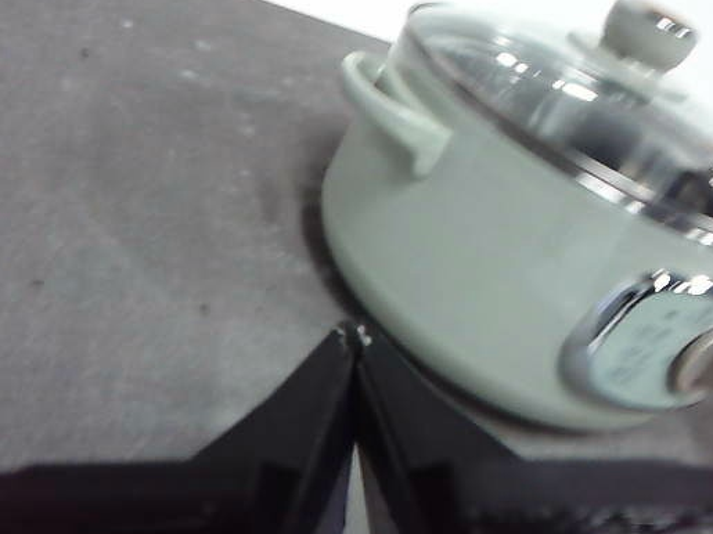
[INFO] L/R offset from the jaws to the pot at x=562, y=244: right 8.7 centimeters
[INFO] remaining stroke from the gripper tips to the pot at x=562, y=244: 12.6 centimeters
